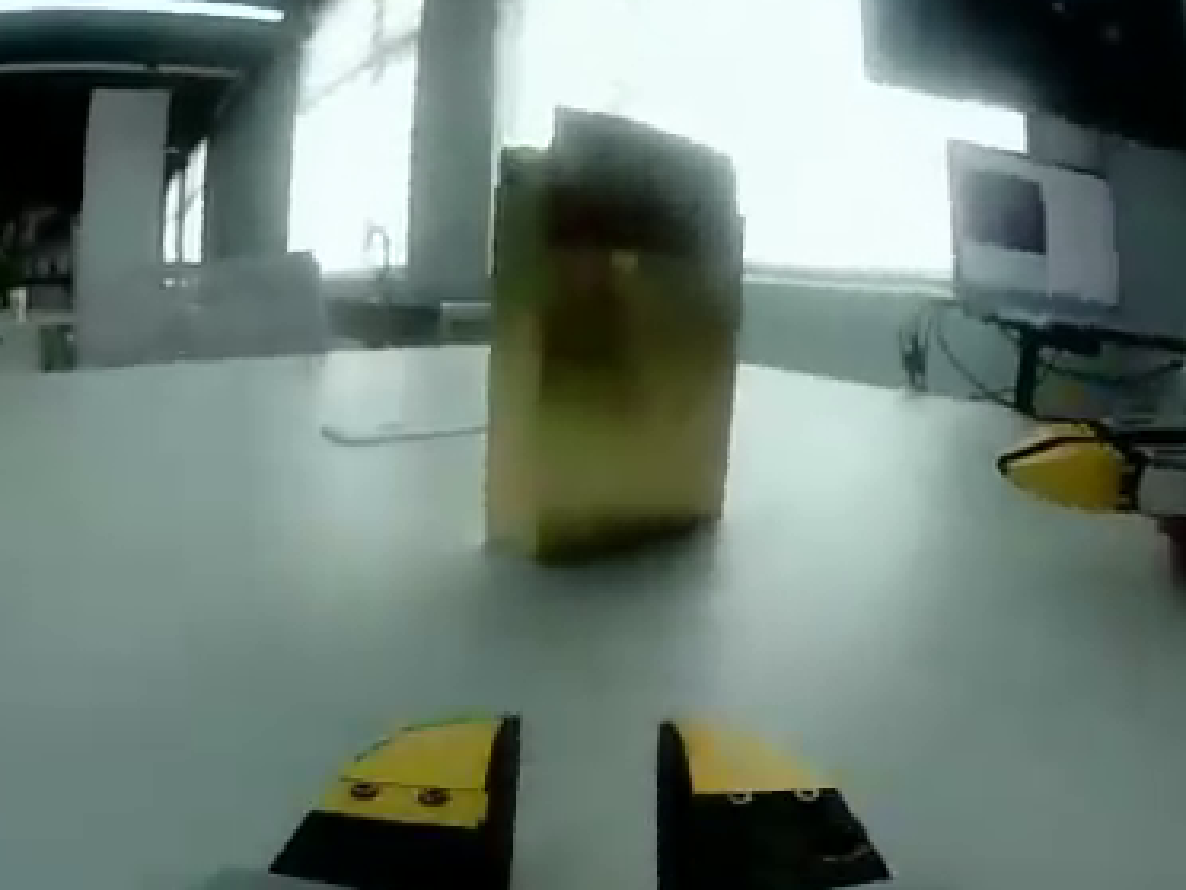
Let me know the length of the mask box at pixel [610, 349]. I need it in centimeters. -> 18.0cm
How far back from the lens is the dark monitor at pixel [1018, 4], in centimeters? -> 67.7cm
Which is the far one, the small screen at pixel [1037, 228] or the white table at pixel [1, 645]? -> the small screen
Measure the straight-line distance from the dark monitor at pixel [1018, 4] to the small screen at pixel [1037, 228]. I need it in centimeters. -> 35.3cm
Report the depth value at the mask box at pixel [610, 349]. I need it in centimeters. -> 27.4cm
